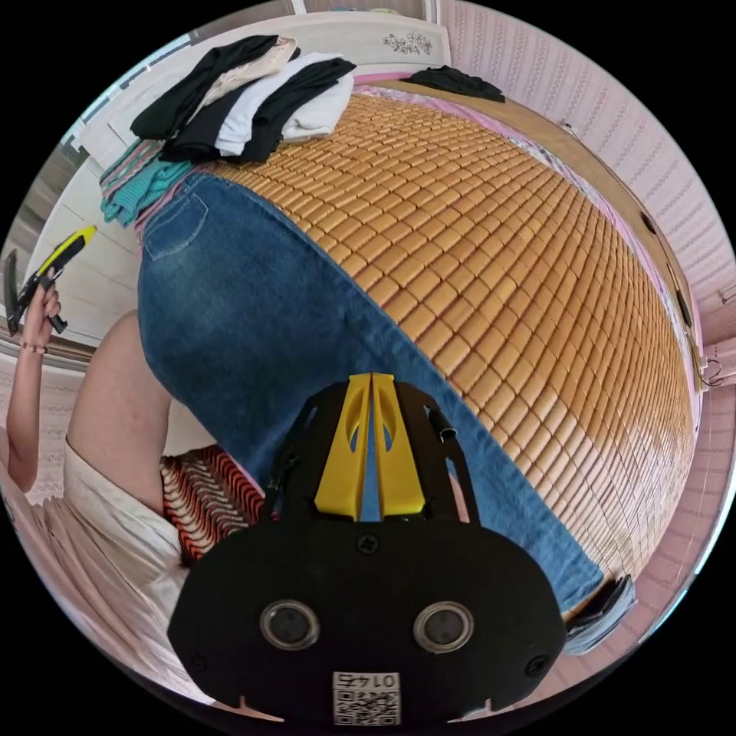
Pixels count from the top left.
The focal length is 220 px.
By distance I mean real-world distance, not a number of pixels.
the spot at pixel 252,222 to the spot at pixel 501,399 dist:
36.1 centimeters.
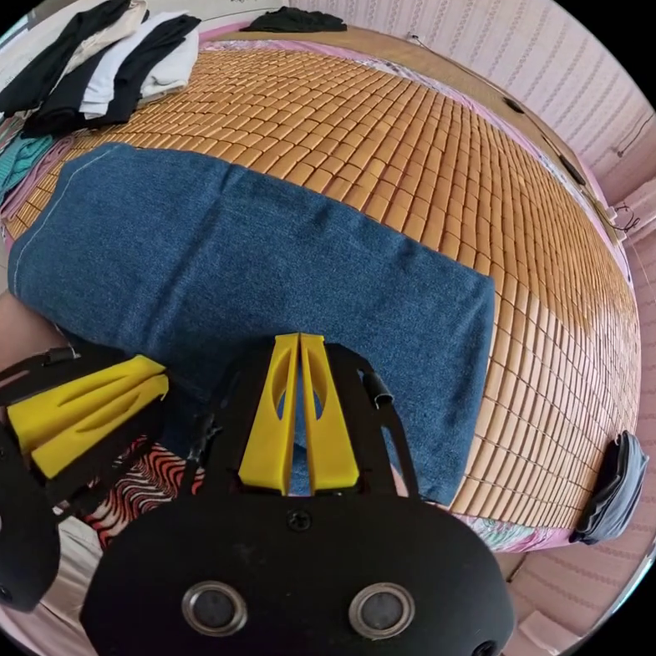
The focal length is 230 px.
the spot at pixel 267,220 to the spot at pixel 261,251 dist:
3.6 centimeters.
